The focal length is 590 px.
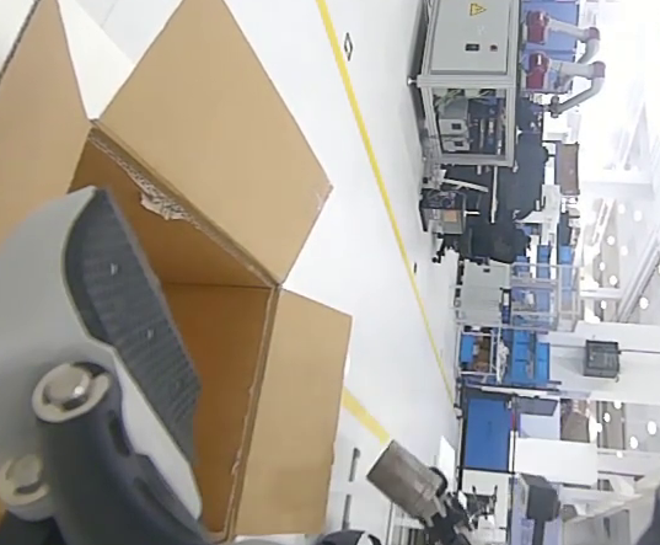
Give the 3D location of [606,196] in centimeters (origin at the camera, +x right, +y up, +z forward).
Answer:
(321.6, 87.1, 644.2)

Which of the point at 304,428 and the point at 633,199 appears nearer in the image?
the point at 304,428

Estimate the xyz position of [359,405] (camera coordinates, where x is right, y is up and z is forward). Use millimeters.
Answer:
(192, -843, 3884)

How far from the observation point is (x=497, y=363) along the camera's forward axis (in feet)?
22.751

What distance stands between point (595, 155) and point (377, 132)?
12.642 ft

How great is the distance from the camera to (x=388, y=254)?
435.5 cm

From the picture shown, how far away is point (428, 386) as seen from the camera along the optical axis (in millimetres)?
5871

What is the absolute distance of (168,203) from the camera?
42.7cm

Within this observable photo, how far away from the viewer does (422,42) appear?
502.6 cm

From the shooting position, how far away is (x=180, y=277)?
612mm

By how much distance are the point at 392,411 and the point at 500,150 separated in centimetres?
253.5

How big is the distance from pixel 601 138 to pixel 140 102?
700.6 centimetres

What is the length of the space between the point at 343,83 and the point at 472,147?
2577 mm

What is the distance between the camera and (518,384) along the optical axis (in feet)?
22.403

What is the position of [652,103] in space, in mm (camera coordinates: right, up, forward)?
(3667, 1914, 6097)

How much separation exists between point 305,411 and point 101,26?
4.037 feet

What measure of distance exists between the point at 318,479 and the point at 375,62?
11.132 ft

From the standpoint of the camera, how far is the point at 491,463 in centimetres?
677.9

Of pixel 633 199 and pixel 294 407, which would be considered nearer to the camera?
pixel 294 407

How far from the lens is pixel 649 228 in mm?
6318
